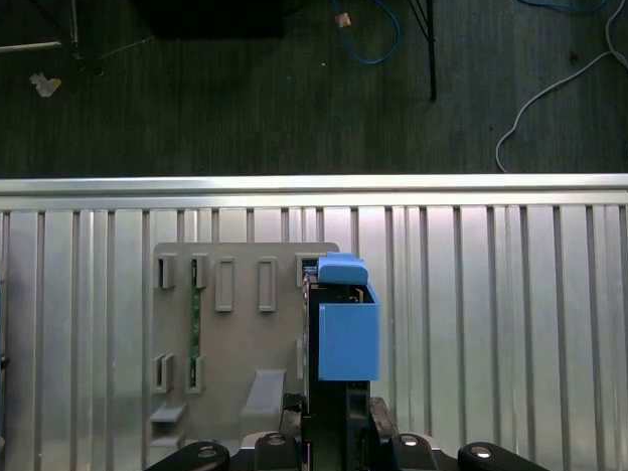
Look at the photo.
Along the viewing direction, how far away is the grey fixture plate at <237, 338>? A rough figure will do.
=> 0.4 metres
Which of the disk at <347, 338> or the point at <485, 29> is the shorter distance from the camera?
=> The disk at <347, 338>
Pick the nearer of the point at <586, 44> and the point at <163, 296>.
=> The point at <163, 296>
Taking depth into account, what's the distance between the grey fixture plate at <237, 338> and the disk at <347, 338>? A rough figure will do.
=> 0.3 metres
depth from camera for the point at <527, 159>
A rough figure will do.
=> 1.3 metres
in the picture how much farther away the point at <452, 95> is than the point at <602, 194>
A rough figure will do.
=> 0.8 metres
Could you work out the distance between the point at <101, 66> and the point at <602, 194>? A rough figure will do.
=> 1.4 metres
